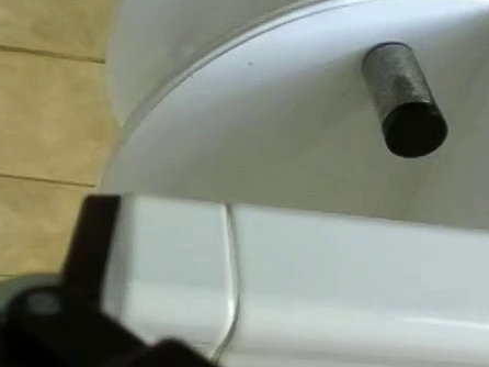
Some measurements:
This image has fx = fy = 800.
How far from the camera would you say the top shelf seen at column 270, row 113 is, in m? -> About 0.681 m.
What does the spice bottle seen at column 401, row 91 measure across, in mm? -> 42 mm
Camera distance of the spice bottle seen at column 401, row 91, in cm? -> About 59.6 cm.
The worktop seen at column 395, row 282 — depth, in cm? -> The depth is 37.4 cm.
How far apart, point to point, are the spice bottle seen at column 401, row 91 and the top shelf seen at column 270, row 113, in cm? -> Around 12.3 cm, point to point.
